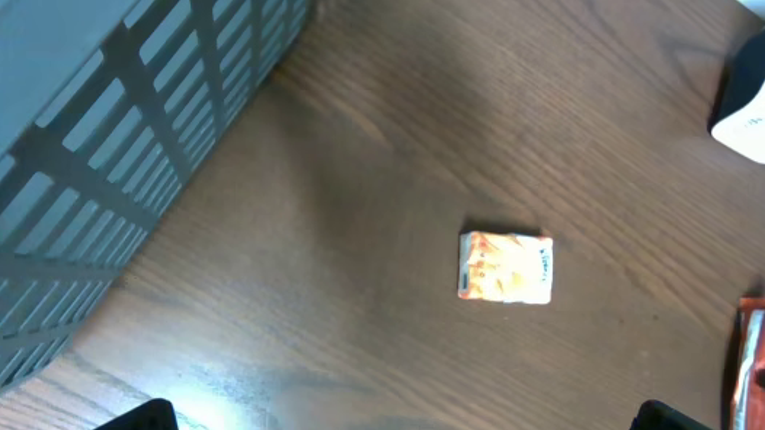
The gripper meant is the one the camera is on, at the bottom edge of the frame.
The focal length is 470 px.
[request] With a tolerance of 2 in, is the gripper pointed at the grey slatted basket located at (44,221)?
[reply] Nope.
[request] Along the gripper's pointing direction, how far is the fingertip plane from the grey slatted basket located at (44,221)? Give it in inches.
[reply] 3.5 in.
